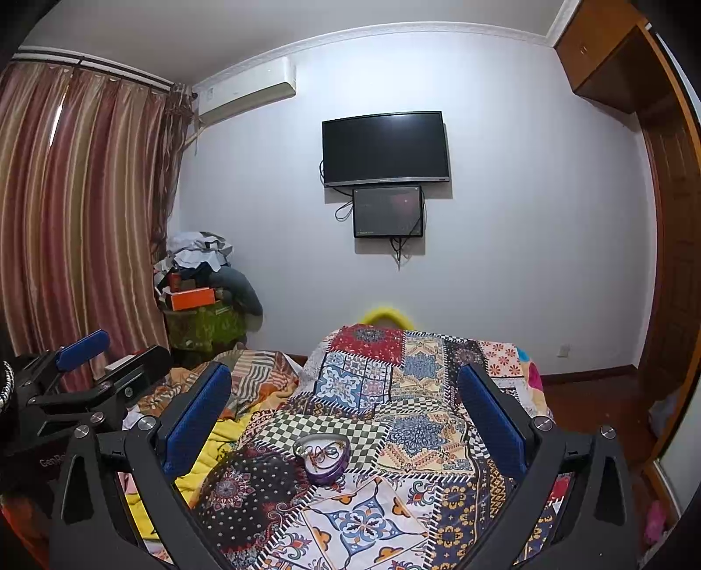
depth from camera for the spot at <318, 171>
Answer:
approximately 1.58m
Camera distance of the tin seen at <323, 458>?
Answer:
approximately 0.40m
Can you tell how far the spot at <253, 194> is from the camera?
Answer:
approximately 1.73m
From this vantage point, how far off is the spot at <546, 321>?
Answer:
approximately 1.34m
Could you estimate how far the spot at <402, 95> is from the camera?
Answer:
approximately 1.33m
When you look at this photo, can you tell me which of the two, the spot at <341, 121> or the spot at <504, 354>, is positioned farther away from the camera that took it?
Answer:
the spot at <341, 121>
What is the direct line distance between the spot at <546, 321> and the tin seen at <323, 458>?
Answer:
approximately 1.62m
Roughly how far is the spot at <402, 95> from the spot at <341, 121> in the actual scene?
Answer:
approximately 0.42m
